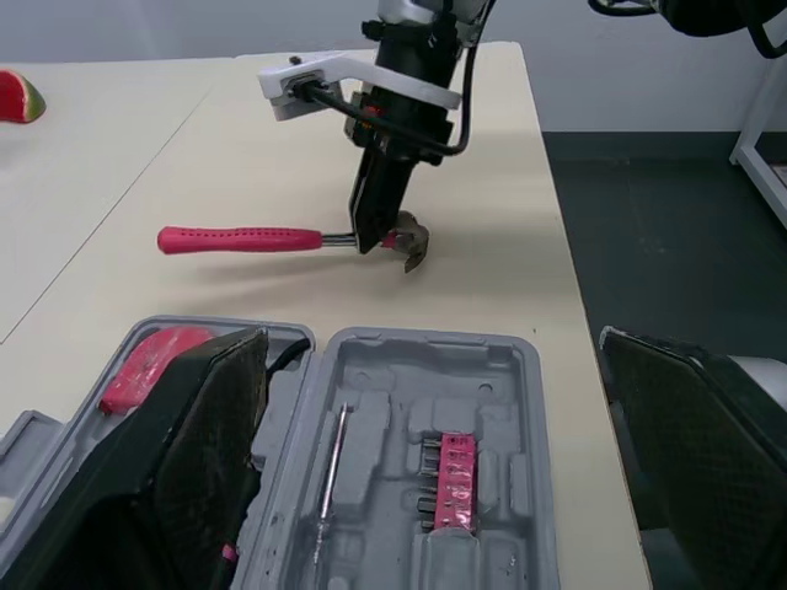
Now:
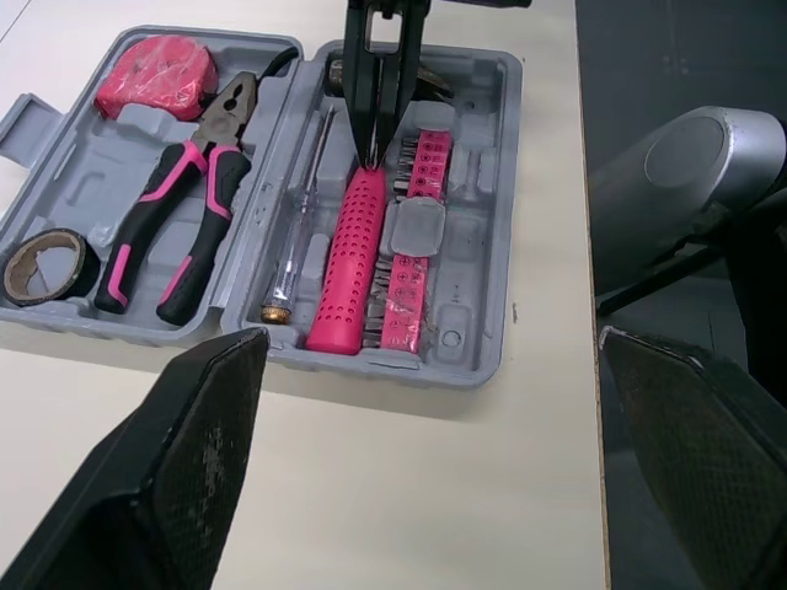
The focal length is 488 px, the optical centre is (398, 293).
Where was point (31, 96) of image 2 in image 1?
[33, 413]
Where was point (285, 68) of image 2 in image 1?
[297, 360]
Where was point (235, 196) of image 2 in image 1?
[242, 529]
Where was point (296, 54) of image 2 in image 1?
[308, 346]
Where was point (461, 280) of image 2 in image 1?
out of view
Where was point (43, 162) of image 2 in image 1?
[33, 488]
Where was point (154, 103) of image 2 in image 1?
hidden
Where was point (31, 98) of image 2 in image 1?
[33, 415]
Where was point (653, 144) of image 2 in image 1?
hidden
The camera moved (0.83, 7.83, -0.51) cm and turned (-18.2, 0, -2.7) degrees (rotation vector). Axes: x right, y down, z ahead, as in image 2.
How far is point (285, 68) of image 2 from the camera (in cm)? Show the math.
Same point in image 1: (297, 360)
Lens distortion: small
With the camera's turn undone = (297, 360) rotated by (18.2, 0, 2.7) degrees = (297, 199)
Shift in y = 199 - 68 = 131 px
Pixels from centre = 199 - 293 = -94 px
Depth = (focal length * move down - pixels from centre * move ahead) / shift = (488 * 7.83 - (-94) * (-0.51)) / 131 = (3821.04 - 47.94) / 131 = 3773.1 / 131 = 28.8 cm
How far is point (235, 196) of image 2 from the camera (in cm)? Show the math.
Same point in image 1: (242, 529)
Lens distortion: small
With the camera's turn undone = (242, 529) rotated by (18.2, 0, 2.7) degrees = (250, 352)
Shift in y = 352 - 196 = 156 px
Pixels from centre = 352 - 293 = 59 px
Depth = (focal length * move down - pixels from centre * move ahead) / shift = (488 * 7.83 - 59 * (-0.51)) / 156 = (3821.04 - (-30.09)) / 156 = 3851.13 / 156 = 24.7 cm
